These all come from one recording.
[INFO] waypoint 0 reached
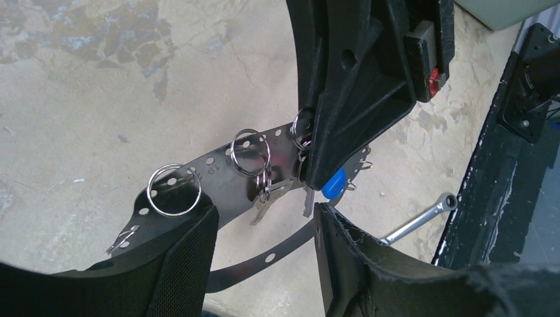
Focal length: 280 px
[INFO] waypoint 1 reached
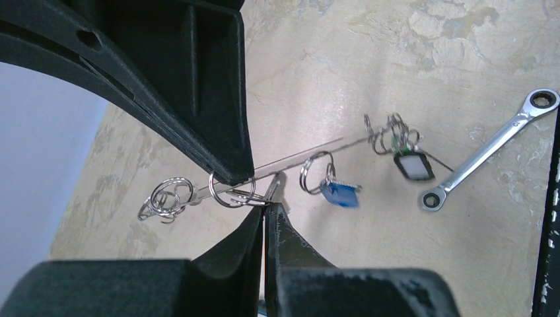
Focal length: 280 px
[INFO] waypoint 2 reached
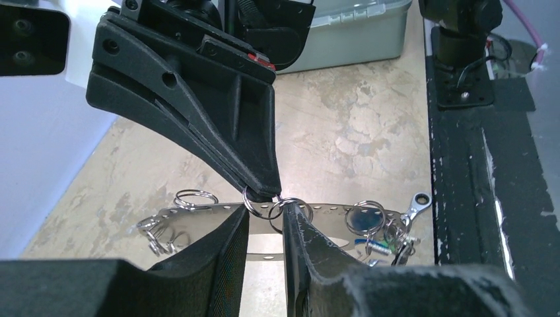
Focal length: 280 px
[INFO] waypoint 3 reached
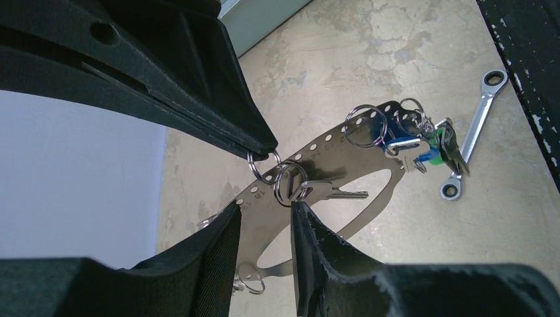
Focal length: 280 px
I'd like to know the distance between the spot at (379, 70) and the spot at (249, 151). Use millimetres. 303 millimeters
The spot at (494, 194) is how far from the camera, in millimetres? 261 millimeters
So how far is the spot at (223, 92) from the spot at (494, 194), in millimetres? 265 millimeters
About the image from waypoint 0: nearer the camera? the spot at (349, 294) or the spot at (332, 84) the spot at (349, 294)
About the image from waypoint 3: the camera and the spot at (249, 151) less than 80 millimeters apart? nope
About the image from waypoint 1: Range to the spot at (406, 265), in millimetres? 250 millimeters
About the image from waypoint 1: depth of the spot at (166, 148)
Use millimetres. 458 millimeters
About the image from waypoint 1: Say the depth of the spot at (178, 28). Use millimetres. 129 millimeters
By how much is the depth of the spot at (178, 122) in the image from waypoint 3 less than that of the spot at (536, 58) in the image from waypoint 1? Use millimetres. 121 millimeters
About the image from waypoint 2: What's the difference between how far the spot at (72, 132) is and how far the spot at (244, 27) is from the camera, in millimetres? 418 millimeters
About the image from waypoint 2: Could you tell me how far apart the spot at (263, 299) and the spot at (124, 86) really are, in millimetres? 290 millimeters
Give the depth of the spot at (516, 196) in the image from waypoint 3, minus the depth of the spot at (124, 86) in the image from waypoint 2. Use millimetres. 95 millimeters
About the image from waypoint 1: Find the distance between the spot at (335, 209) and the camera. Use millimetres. 295 millimeters
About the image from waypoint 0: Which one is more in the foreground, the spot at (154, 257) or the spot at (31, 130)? the spot at (154, 257)
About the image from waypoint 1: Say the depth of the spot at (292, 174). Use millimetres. 331 millimeters
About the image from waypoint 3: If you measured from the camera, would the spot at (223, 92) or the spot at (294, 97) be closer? the spot at (223, 92)
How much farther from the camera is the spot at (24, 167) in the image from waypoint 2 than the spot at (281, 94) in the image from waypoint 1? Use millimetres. 199 millimeters
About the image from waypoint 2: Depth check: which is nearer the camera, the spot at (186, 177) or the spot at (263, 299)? the spot at (263, 299)
